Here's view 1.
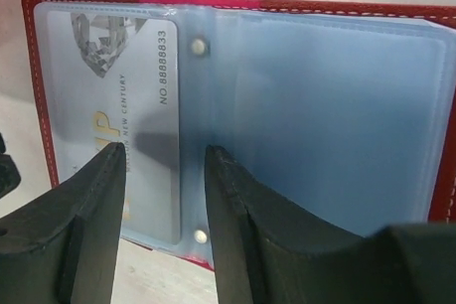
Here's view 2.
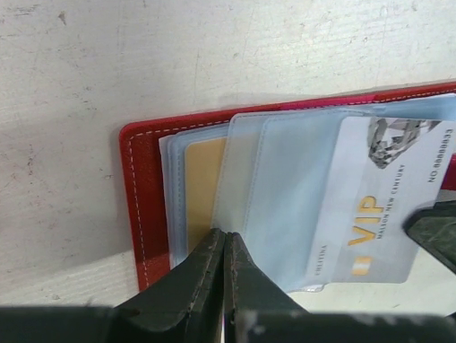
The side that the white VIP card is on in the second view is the right.
